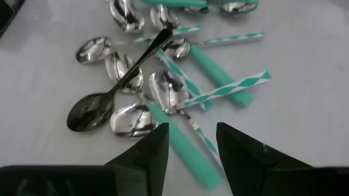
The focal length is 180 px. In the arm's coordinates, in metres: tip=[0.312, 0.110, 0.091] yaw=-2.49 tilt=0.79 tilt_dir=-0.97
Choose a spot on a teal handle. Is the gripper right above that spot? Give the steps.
Teal handle: pixel (188, 150)
Spot straight below the gripper: (182, 148)
Offset right in the image ≈ 0.007 m
Offset up in the image ≈ -0.001 m
Image right, in the arm's axes = (cos(yaw), sin(yaw)) = (cos(-2.49), sin(-2.49)) = (-0.795, -0.606)
Image up, in the arm's axes = (-sin(yaw), cos(yaw)) = (0.606, -0.795)
Move = offset right · image right + offset up · image up = 0.007 · (-0.795, -0.606) + (-0.001) · (0.606, -0.795) = (-0.006, -0.003) m
Target = tip + move = (0.312, 0.110) + (-0.006, -0.003) = (0.306, 0.107) m
Length of the move = √((-0.006)² + (-0.003)²) = 0.007 m
Lined up (within 0.02 m)? 0.007 < 0.02, so yes
